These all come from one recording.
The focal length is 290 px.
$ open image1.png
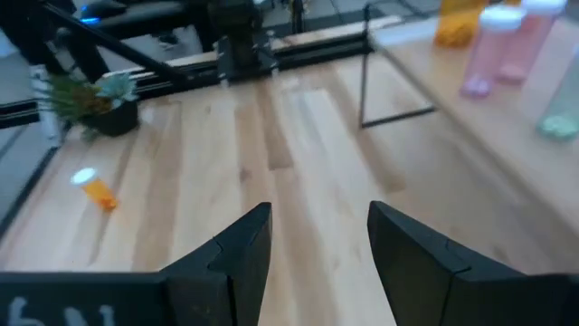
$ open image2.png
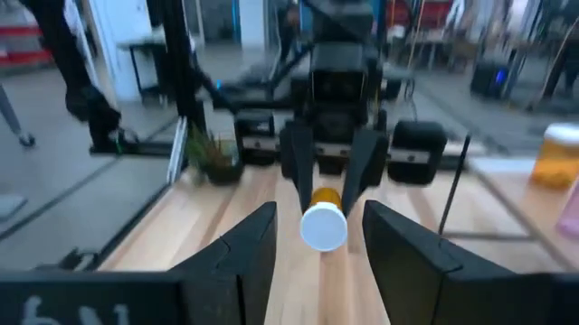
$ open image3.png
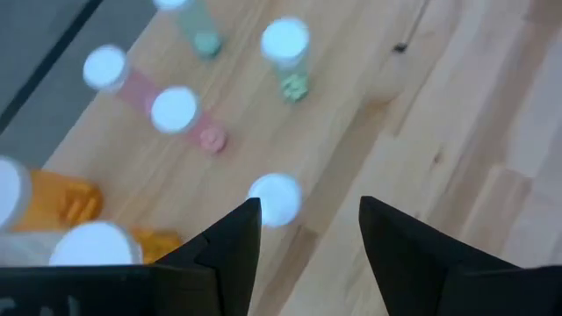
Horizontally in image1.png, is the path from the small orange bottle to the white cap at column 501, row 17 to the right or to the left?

right

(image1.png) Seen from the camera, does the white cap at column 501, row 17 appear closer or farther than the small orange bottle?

closer

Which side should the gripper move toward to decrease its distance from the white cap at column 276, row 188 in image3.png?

left

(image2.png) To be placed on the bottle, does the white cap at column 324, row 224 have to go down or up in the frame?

up

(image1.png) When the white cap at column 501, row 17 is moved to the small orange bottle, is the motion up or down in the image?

down

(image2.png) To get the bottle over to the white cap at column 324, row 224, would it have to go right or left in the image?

left

